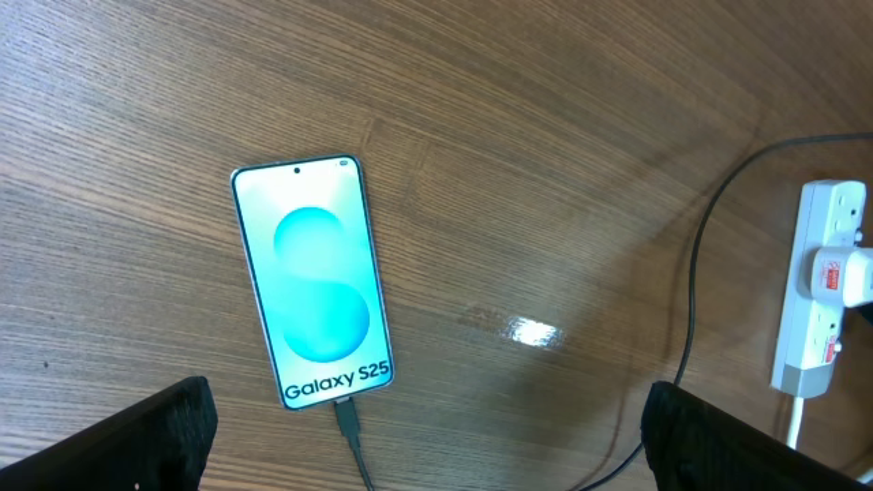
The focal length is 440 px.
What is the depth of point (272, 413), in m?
0.268
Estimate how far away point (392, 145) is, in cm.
26.8
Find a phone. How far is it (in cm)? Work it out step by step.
Pixel: (302, 198)
Edge pixels: (292, 161), (343, 396)
Apparent size = √((343 − 292)² + (396 − 161)²) = 240 px
True size ≈ 14.4 cm
Distance from the camera = focal length × true size ÷ apparent size = 440 × 14.4 ÷ 240 = 26.4 cm
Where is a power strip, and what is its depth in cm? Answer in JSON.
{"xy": [832, 198], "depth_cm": 38.0}
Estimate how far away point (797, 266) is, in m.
0.409
